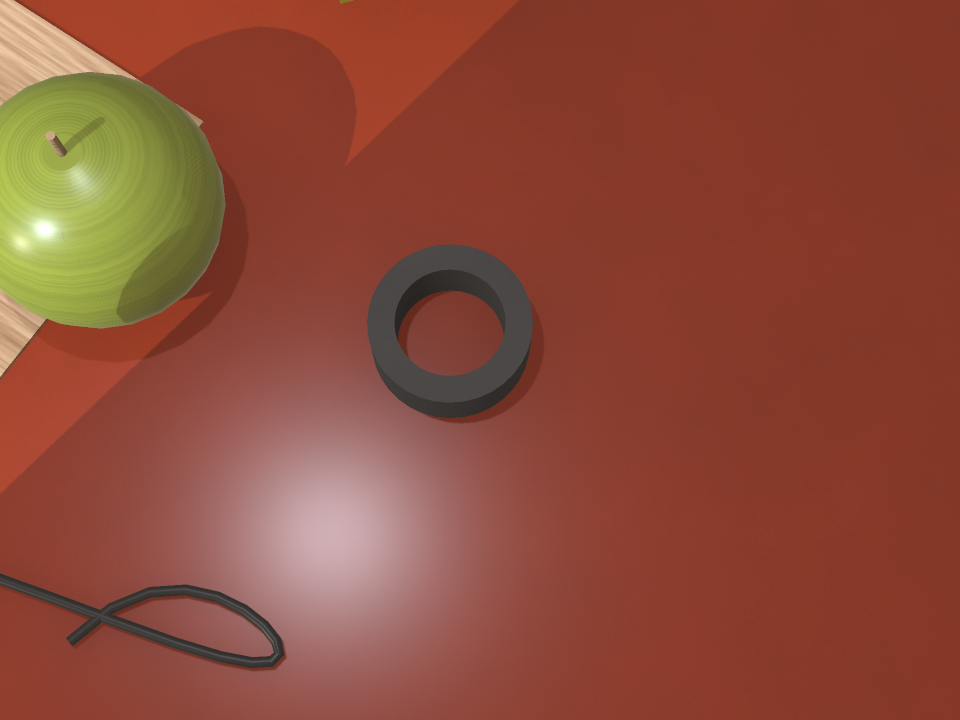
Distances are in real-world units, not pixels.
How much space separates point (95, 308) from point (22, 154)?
4.4 centimetres

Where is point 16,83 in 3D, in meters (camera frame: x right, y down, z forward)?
(-0.147, -0.087, 0.432)

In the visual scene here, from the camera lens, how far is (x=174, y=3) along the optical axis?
441 millimetres

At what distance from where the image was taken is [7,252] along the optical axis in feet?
1.18

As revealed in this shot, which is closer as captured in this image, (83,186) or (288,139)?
(83,186)

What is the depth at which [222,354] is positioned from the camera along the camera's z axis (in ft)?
1.34

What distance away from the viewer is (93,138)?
356 mm

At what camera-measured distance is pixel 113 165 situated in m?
0.35

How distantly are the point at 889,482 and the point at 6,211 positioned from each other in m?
0.26

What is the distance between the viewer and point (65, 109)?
0.36 metres

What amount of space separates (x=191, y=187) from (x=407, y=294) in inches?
2.77

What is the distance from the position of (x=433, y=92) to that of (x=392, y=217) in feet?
0.14

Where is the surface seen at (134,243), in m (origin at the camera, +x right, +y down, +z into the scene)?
(-0.091, -0.031, 0.358)

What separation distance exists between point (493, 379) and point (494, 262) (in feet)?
0.12

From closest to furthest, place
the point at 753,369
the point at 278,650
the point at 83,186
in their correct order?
the point at 83,186
the point at 278,650
the point at 753,369

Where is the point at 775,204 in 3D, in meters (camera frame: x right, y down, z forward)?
(0.092, -0.048, 0.423)

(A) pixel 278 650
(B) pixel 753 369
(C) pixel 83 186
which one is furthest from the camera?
(B) pixel 753 369

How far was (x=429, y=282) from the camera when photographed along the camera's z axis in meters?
0.40

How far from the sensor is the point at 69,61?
0.43 metres

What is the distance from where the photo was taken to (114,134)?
35.7 centimetres

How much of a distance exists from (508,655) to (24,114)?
0.20 metres
